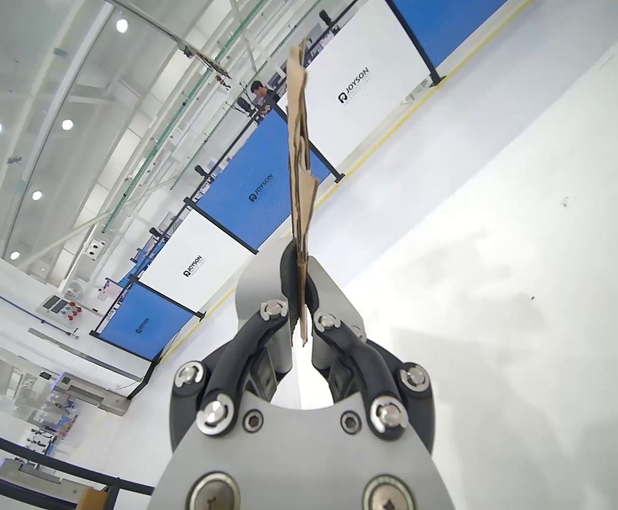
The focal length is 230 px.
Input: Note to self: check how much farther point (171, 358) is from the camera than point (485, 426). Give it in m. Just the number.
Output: 2.82
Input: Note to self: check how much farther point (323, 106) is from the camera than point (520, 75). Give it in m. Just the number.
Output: 0.90
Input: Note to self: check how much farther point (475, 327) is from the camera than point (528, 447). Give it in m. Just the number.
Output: 0.07
